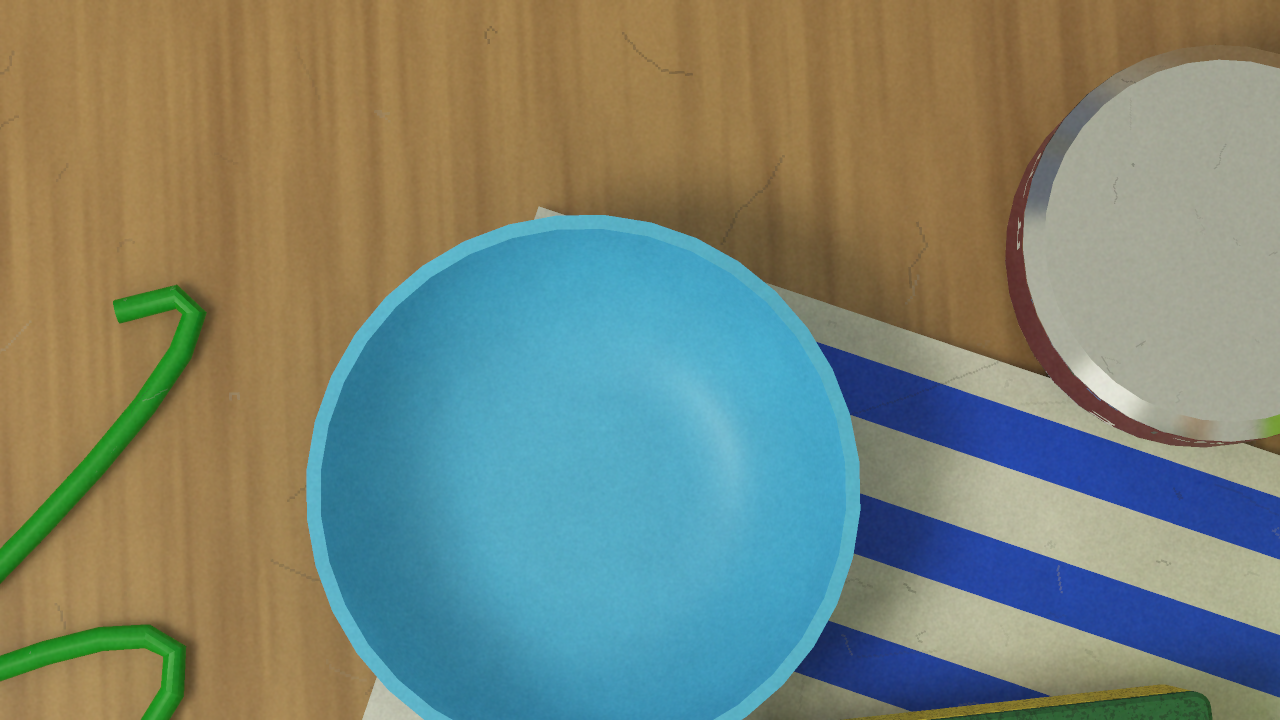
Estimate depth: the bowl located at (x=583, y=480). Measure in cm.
57.7 cm
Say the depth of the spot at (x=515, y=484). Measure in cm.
57.7 cm
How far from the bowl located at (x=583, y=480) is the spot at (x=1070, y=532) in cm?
10.9 cm
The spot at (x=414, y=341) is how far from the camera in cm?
56.4 cm
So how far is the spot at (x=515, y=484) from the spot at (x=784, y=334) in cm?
7.1 cm
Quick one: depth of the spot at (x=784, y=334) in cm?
55.4 cm
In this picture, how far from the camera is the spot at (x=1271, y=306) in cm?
54.9 cm
